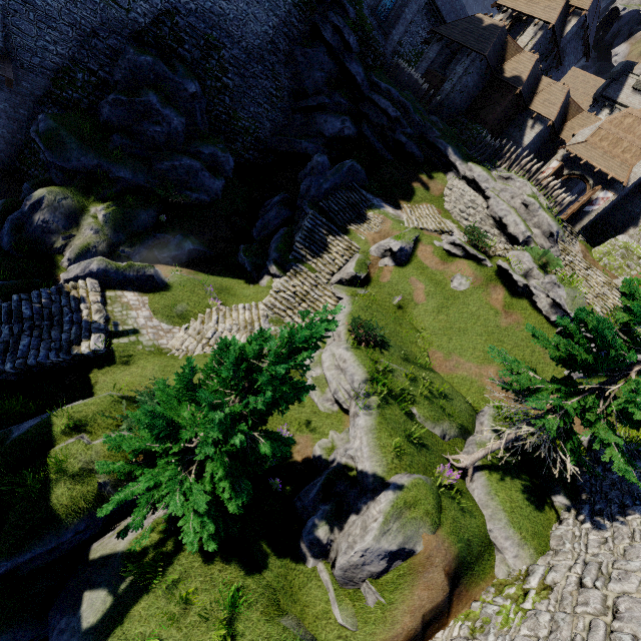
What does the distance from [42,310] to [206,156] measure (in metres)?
13.8

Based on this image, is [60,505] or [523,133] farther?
[523,133]

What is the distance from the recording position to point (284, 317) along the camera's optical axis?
673 inches

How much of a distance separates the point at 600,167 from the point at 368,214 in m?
20.5

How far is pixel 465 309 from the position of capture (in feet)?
61.1

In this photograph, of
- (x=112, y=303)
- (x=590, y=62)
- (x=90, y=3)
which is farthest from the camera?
(x=590, y=62)

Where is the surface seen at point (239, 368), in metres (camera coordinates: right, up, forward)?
(-1.62, -0.96, 6.44)

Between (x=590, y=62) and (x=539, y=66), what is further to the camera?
(x=590, y=62)

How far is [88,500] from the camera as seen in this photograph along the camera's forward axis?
8375 mm

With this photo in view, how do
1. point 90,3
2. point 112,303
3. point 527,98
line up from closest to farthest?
point 112,303 < point 90,3 < point 527,98

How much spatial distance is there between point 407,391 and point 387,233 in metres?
13.1

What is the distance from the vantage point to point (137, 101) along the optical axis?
18.0m

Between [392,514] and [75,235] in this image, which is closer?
[392,514]

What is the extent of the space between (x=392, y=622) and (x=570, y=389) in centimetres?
745

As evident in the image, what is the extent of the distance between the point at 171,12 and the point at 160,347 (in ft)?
64.0

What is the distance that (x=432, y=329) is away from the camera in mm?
18000

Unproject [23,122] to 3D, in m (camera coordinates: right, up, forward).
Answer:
(-17.36, 11.56, 18.73)

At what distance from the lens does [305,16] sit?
71.5 ft

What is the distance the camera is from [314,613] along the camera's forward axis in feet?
26.5

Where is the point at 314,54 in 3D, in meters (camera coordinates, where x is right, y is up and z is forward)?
(-0.40, 19.20, 23.14)

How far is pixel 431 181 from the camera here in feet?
89.3

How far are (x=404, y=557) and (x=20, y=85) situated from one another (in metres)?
28.1

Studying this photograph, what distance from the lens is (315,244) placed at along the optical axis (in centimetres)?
2012
